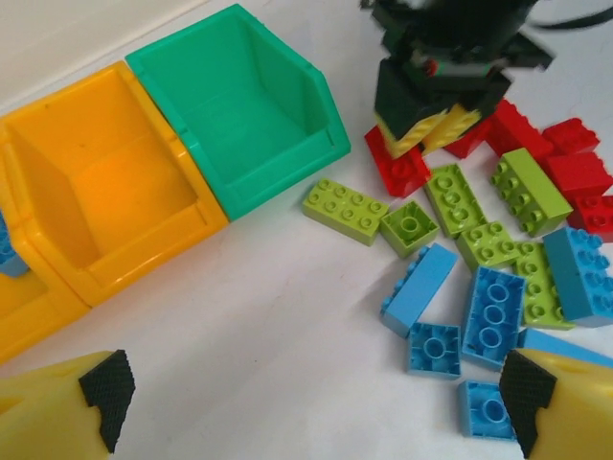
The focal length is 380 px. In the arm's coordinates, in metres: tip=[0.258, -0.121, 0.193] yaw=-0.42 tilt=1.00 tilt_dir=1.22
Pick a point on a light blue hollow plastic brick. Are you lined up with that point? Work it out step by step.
Light blue hollow plastic brick: at (584, 285)
Going straight down, the gripper lands at: (342, 423)
Gap right in the picture: about 0.162 m
Gap up in the picture: about 0.076 m
Picture right, in the arm's axes = (cos(yaw), sin(yaw)) = (cos(-0.42), sin(-0.42)) = (0.913, -0.408)
Picture up, in the arm's axes = (-sin(yaw), cos(yaw)) = (0.408, 0.913)
Move = gap right * picture right + gap up * picture up = 0.162 * (0.913, -0.408) + 0.076 * (0.408, 0.913) = (0.179, 0.003) m
Goal = tip + move = (0.258, -0.121) + (0.179, 0.003) = (0.437, -0.118) m
Distance to move = sqrt(0.179^2 + 0.003^2) = 0.179 m
Lined up (within 0.02 m)? 0.179 >= 0.02, so no
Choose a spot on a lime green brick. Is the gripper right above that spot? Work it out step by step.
Lime green brick: at (407, 227)
Going straight down, the gripper lands at: (342, 423)
Gap right in the picture: about 0.059 m
Gap up in the picture: about 0.136 m
Picture right, in the arm's axes = (cos(yaw), sin(yaw)) = (cos(-0.42), sin(-0.42)) = (0.913, -0.408)
Picture up, in the arm's axes = (-sin(yaw), cos(yaw)) = (0.408, 0.913)
Move = gap right * picture right + gap up * picture up = 0.059 * (0.913, -0.408) + 0.136 * (0.408, 0.913) = (0.109, 0.100) m
Goal = tip + move = (0.258, -0.121) + (0.109, 0.100) = (0.367, -0.021) m
Distance to move = sqrt(0.109^2 + 0.100^2) = 0.148 m
Lined up (within 0.02 m)? 0.148 >= 0.02, so no
